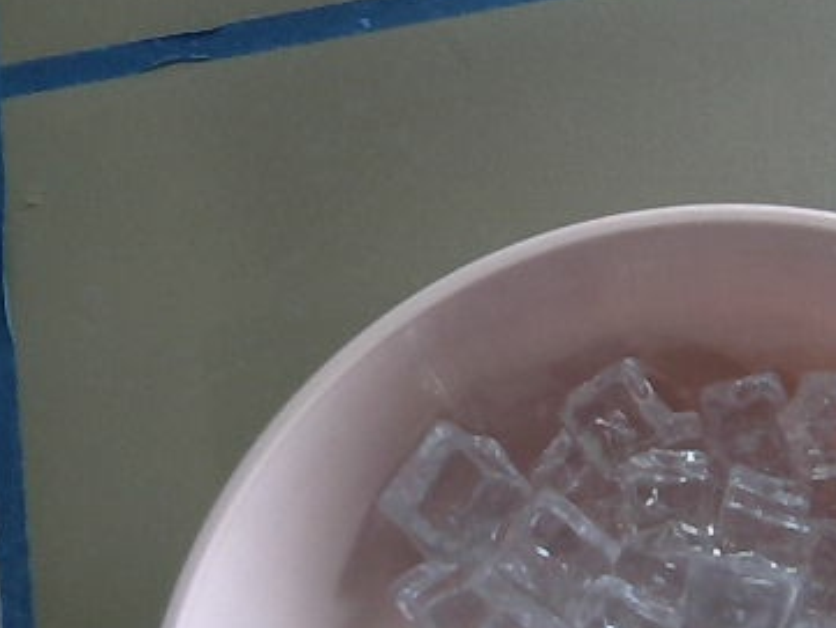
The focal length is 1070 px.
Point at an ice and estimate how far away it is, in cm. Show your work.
Location: (459, 487)
Opposite edges: (416, 544), (494, 442)
Size in pixels = √((494 − 416)² + (544 − 442)²) = 128 px
Physical size ≈ 2.9 cm
Distance = focal length × physical size / size in pixels = 1070 × 2.9 / 128 = 24.2 cm
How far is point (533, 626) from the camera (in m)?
0.236
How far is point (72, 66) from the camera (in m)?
0.312
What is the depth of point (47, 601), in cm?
29.3
